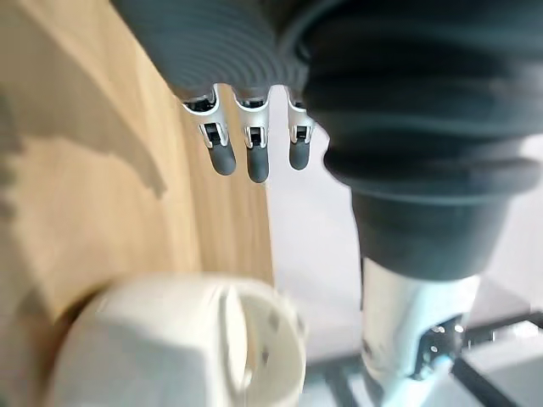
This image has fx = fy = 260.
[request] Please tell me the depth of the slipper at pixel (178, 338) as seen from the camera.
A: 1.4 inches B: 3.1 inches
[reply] B: 3.1 inches
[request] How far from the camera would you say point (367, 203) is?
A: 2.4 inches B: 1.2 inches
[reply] A: 2.4 inches
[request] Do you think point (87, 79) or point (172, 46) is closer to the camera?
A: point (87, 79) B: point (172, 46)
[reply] B: point (172, 46)
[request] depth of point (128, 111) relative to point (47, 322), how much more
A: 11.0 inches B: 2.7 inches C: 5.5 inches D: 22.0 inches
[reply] B: 2.7 inches
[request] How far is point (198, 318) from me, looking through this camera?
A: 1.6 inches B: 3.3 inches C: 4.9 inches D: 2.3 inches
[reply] B: 3.3 inches
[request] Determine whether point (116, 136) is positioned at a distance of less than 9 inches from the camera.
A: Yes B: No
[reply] A: Yes
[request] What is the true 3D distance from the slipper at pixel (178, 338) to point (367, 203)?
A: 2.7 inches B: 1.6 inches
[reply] A: 2.7 inches
